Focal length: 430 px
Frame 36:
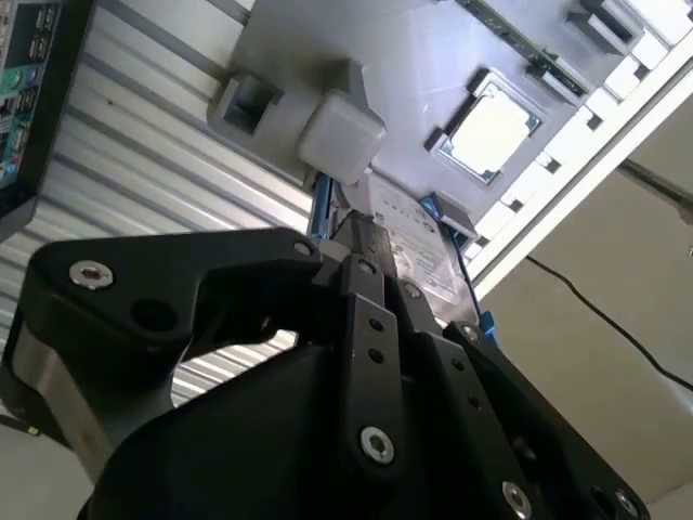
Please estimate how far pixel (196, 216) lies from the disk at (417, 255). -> Around 19.5 cm
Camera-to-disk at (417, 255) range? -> Around 25.4 cm
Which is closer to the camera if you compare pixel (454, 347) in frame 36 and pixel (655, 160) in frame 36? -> Pixel (454, 347) in frame 36
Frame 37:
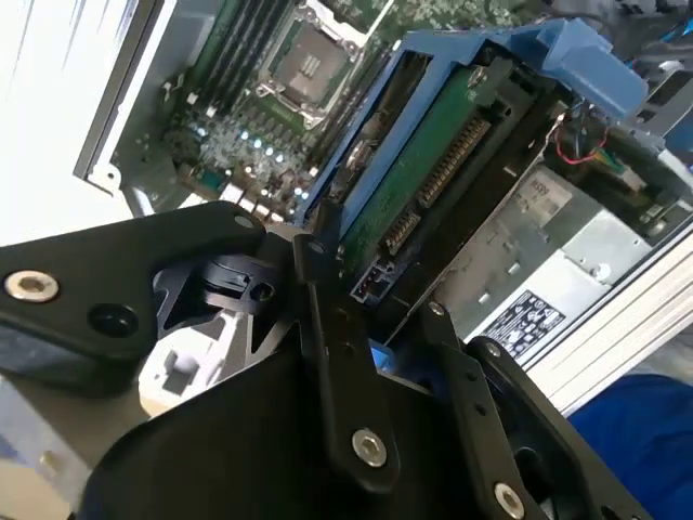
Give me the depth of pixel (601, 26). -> Around 41.2 cm
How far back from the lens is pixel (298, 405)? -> Around 7.7 cm
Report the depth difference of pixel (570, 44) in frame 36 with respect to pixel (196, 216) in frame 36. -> Around -8.2 cm
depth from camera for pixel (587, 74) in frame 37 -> Around 9.2 cm
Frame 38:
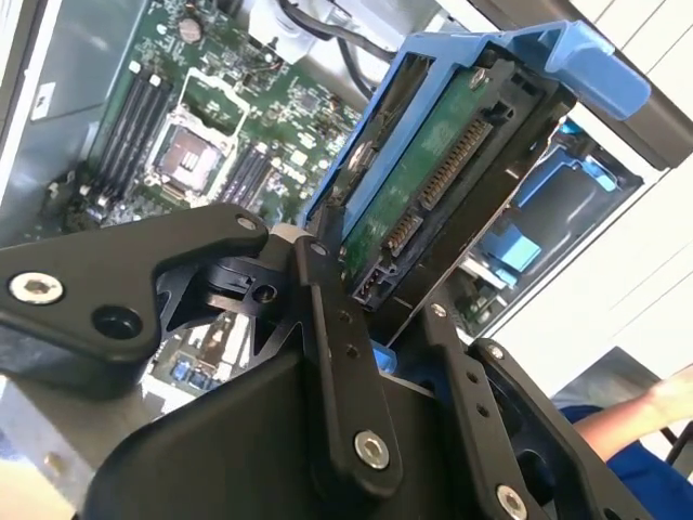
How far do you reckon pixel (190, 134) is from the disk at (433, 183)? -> Around 40.4 cm
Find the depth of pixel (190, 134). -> Around 45.3 cm
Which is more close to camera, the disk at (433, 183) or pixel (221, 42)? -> The disk at (433, 183)
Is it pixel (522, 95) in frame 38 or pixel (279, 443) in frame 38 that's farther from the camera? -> Pixel (522, 95) in frame 38
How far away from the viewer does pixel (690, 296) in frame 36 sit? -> Around 142.8 cm
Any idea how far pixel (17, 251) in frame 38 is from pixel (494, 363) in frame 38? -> Around 10.7 cm
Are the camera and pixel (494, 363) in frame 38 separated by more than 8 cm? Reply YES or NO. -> YES
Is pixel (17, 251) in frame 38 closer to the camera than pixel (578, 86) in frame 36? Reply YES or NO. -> YES
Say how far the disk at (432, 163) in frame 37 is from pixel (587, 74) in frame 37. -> Around 4.0 cm
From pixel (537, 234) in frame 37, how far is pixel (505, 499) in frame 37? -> Around 34.9 cm
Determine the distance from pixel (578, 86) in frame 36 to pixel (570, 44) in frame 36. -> Around 2.8 cm
